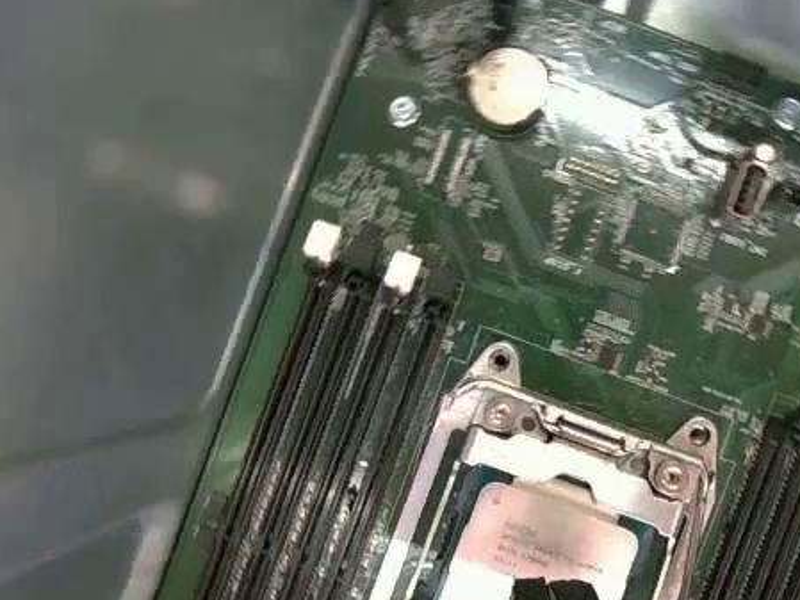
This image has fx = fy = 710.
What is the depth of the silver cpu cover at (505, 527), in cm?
18.5
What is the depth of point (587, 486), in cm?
17.9
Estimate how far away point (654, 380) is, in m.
0.186
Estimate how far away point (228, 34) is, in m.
0.124
